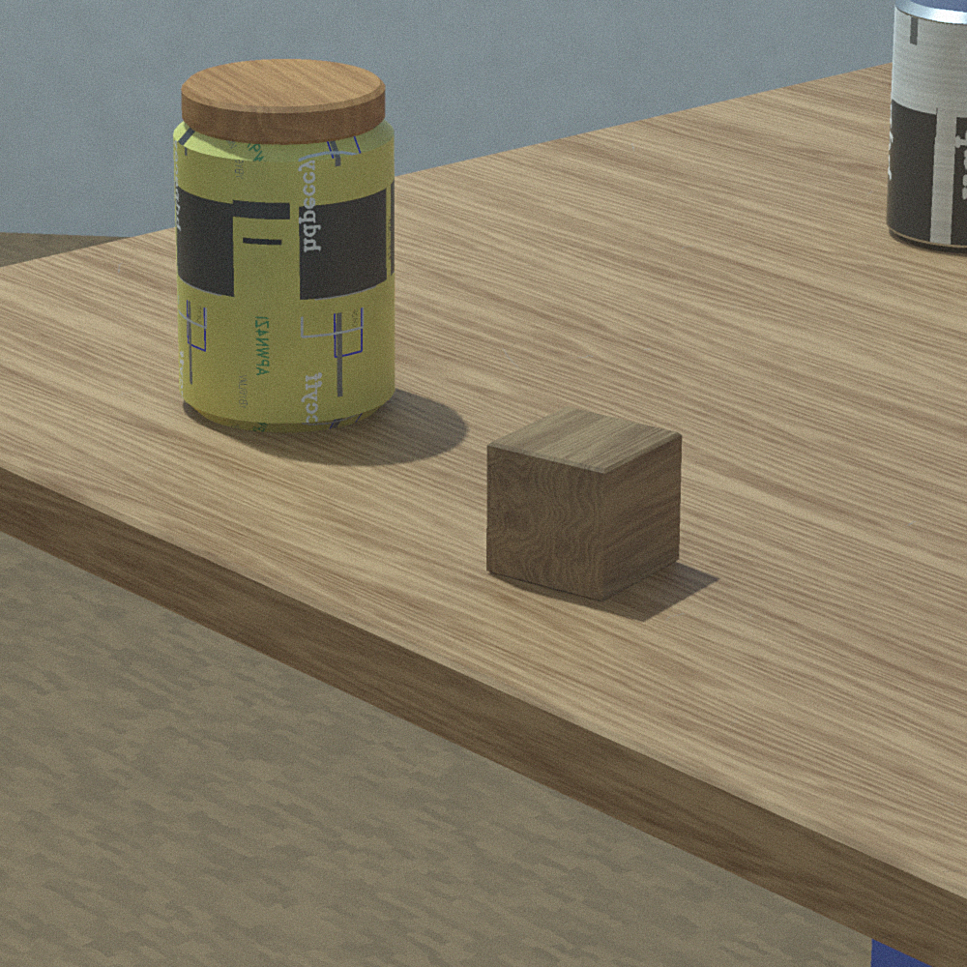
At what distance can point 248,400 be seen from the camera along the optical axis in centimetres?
148.9

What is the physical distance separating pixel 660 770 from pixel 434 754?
86.72 inches

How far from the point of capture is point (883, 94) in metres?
1.998

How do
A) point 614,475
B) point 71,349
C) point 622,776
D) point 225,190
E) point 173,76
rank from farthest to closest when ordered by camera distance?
point 173,76, point 71,349, point 225,190, point 614,475, point 622,776

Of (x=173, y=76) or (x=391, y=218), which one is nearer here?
(x=391, y=218)

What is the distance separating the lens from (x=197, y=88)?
4.846ft

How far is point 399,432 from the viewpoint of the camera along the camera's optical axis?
1498 millimetres

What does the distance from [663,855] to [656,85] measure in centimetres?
174.4

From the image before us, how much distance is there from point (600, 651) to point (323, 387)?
0.239m

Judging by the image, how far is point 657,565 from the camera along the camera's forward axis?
135.7 centimetres

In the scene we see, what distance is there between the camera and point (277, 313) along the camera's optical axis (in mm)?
1474

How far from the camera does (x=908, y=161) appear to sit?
67.95 inches

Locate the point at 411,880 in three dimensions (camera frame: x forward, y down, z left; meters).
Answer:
(3.171, 0.327, 0.059)

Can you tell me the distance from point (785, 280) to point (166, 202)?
3259mm

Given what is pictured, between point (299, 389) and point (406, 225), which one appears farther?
point (406, 225)

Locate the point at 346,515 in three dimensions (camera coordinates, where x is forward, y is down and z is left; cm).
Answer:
(141.2, 1.2, 5.0)

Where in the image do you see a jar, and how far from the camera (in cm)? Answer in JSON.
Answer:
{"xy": [285, 245], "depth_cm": 146.5}

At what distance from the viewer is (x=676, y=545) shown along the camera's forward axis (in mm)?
1365
